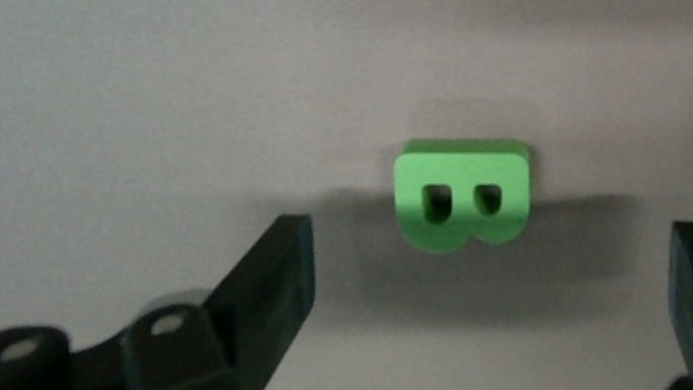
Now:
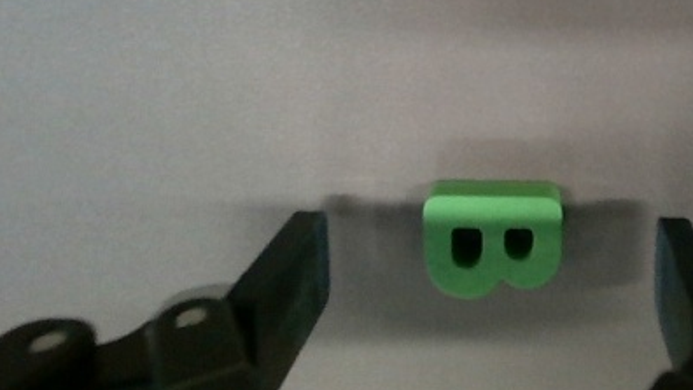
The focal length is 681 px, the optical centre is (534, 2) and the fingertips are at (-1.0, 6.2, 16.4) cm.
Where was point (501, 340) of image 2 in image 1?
[494, 327]
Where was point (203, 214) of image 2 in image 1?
[192, 208]
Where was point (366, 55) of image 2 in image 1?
[355, 51]
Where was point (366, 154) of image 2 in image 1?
[356, 146]
